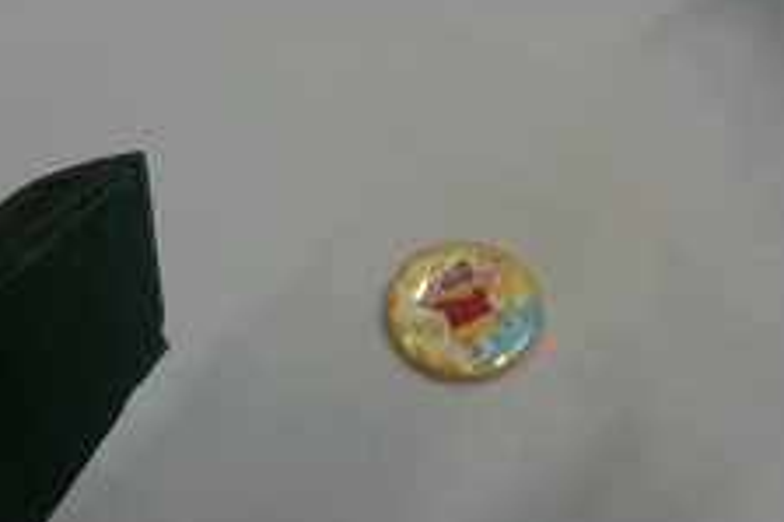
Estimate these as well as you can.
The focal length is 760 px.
Can I get the width of the round badge? In m, please. -> 0.043 m.
